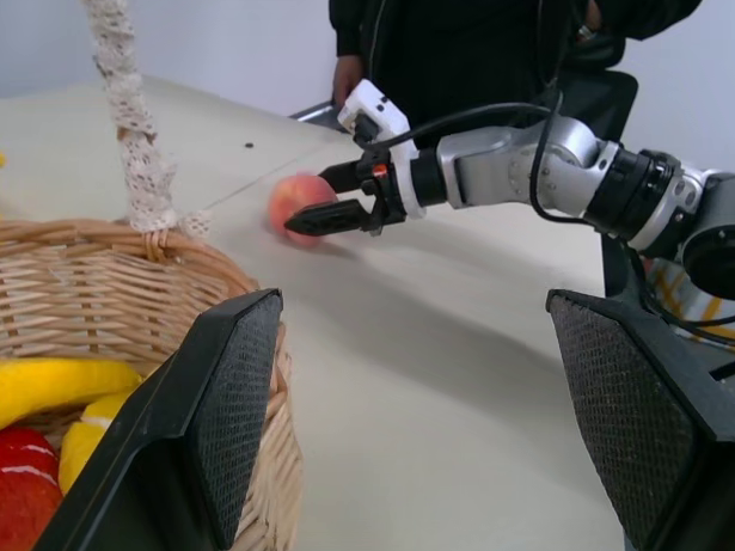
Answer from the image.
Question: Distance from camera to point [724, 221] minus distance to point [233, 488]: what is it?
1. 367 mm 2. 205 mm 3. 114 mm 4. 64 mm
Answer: 2

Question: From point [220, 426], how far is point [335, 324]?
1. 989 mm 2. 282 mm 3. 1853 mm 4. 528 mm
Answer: 2

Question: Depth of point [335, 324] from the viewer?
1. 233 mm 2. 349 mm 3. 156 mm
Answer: 2

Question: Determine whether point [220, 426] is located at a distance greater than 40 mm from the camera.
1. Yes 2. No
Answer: 1

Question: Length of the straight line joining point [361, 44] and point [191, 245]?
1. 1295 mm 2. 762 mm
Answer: 2

